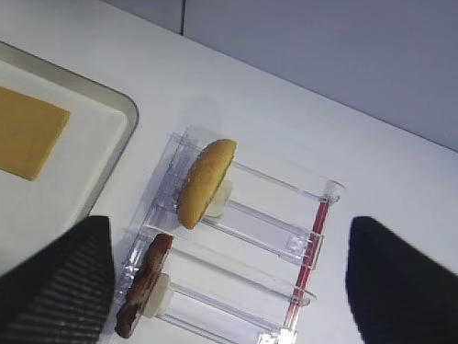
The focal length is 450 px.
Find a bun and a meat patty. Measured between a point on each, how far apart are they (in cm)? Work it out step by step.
Bun: pixel (206, 182), depth ≈ 39.0 cm
Meat patty: pixel (144, 284), depth ≈ 35.5 cm
Difference across the image ≈ 9.0 cm
Depth difference = 39.0 − 35.5 = 3.5 cm
Straight-line distance = √(difference across the image² + depth difference²) = √(9.0² + 3.5²) = 9.7 cm
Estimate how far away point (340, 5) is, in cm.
41.3
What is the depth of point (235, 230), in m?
0.48
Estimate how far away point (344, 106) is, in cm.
55.3
